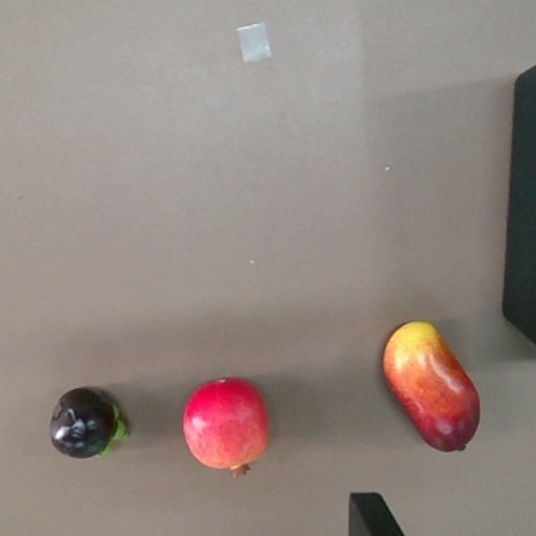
the mango camera depth ... 53.3cm.
pixel of the pomegranate ... (226, 424)
